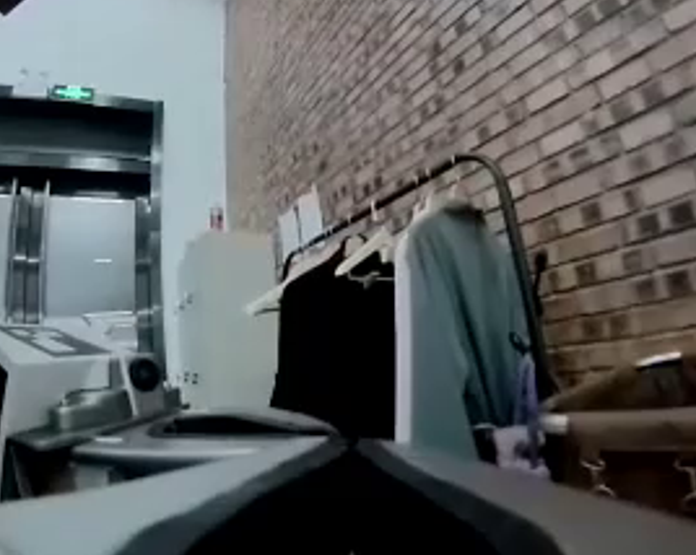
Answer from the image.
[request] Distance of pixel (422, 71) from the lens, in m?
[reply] It's roughly 1.176 meters from the lens.
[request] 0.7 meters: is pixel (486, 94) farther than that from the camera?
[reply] yes
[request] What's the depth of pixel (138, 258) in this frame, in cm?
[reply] Maybe 283.3 centimeters.
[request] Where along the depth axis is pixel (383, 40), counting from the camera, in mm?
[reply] 1343 millimeters or so.
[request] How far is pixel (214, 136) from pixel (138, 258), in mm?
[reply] I'd say 1177 millimeters.
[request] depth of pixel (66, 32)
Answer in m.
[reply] I'd say 2.603 meters.
